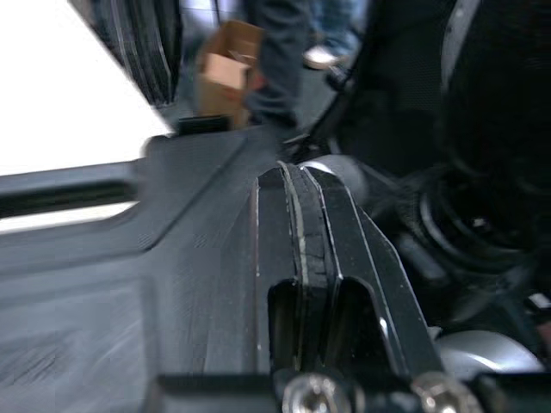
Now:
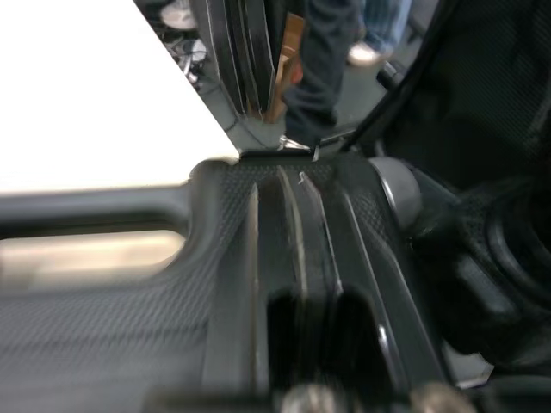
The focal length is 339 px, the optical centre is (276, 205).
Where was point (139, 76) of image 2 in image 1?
[107, 102]
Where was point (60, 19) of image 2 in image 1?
[29, 54]
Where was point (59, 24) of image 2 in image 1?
[29, 58]
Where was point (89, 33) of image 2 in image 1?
[58, 66]
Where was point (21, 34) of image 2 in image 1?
out of view
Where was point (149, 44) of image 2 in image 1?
[114, 73]
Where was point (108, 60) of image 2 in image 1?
[78, 89]
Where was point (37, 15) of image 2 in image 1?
[7, 51]
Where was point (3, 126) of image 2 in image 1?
out of view
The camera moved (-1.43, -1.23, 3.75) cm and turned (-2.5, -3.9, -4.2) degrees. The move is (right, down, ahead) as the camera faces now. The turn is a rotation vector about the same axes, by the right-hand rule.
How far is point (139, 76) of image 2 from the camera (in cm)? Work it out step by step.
In image 1: (107, 102)
Lens distortion: small
With the camera's turn undone = (107, 102) rotated by (2.5, 3.9, 4.2) degrees = (141, 78)
Shift in x = 141 − 139 = 2 px, too small to triangulate
Depth ≈ 27.0 cm
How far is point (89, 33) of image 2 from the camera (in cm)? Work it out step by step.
In image 1: (58, 66)
Lens distortion: small
With the camera's turn undone = (58, 66) rotated by (2.5, 3.9, 4.2) degrees = (96, 40)
Shift in x = 96 − 89 = 7 px, too small to triangulate
Depth ≈ 30.3 cm
